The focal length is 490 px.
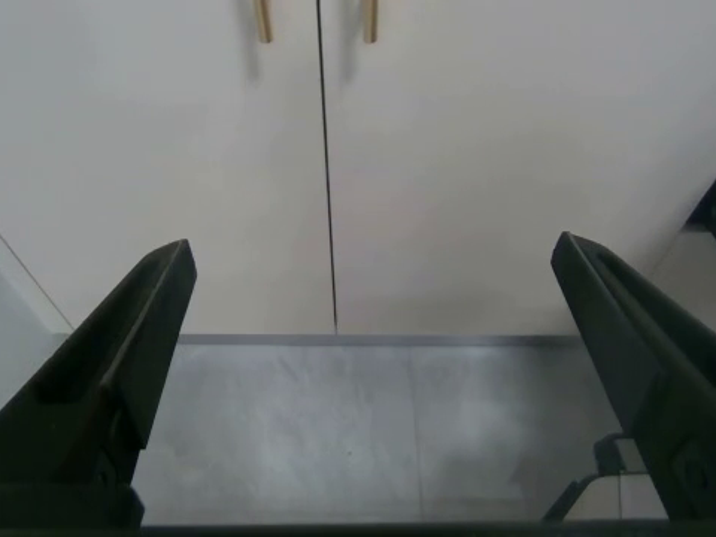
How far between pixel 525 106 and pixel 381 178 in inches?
5.52

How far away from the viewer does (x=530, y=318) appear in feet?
2.16

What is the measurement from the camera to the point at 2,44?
360mm

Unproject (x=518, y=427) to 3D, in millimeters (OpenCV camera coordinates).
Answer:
(234, 233, 716)

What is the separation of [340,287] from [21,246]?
37.1cm

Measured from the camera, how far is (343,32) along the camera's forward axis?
0.36 meters

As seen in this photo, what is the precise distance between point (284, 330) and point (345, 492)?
235mm

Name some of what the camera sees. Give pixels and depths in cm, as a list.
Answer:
- cabinet doors [461, 164]: 45.8 cm

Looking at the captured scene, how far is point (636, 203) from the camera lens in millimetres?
503

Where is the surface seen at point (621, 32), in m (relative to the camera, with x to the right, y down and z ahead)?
(0.196, -0.177, 0.368)

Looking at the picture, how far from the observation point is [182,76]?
0.38m

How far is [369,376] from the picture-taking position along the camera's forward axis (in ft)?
2.50

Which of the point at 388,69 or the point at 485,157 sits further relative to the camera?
the point at 485,157

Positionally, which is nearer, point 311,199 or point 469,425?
point 311,199

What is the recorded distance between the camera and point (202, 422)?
27.52 inches

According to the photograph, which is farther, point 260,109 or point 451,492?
point 451,492

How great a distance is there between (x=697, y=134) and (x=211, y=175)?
446mm

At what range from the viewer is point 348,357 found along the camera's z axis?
781 mm
